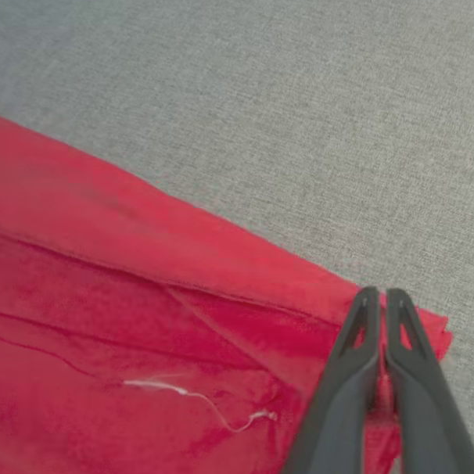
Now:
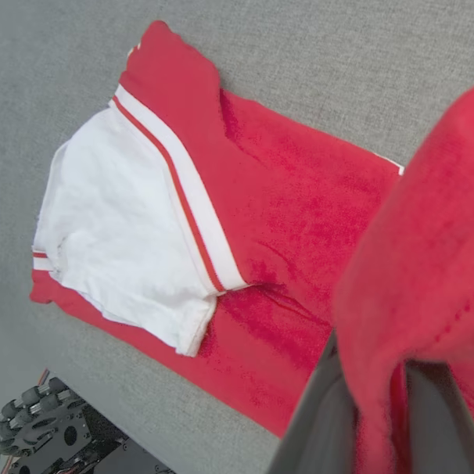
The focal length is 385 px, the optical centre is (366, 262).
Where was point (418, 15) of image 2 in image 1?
[226, 100]
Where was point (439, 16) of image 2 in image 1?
[245, 104]
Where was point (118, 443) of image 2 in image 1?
out of view
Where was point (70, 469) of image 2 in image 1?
out of view
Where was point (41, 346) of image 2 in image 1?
out of view
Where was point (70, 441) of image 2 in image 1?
out of view
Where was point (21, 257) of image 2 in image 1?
out of view
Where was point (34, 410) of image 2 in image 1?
out of view
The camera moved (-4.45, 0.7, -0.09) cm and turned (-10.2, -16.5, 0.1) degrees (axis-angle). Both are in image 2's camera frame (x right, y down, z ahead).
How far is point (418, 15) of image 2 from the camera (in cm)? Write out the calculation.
Match in image 1: (226, 100)
Lens distortion: small
With the camera's turn undone = (226, 100) rotated by (10.2, 16.5, -0.1) degrees = (335, 25)
Disparity in x = 335 - 418 = -83 px
Pixels from centre = 335 - 366 = -31 px
Depth = (focal length * move right - pixels from centre * move ahead) / disparity = (385 * (-4.45) - (-31) * (-0.09)) / (-83) = (-1713.25 - 2.79) / (-83) = -1716.04 / (-83) = 20.7 cm
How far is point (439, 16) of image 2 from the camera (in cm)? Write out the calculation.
Match in image 1: (245, 104)
Lens distortion: small
With the camera's turn undone = (245, 104) rotated by (10.2, 16.5, -0.1) degrees = (354, 27)
Disparity in x = 354 - 439 = -85 px
Pixels from centre = 354 - 366 = -12 px
Depth = (focal length * move right - pixels from centre * move ahead) / disparity = (385 * (-4.45) - (-12) * (-0.09)) / (-85) = (-1713.25 - 1.08) / (-85) = -1714.33 / (-85) = 20.2 cm
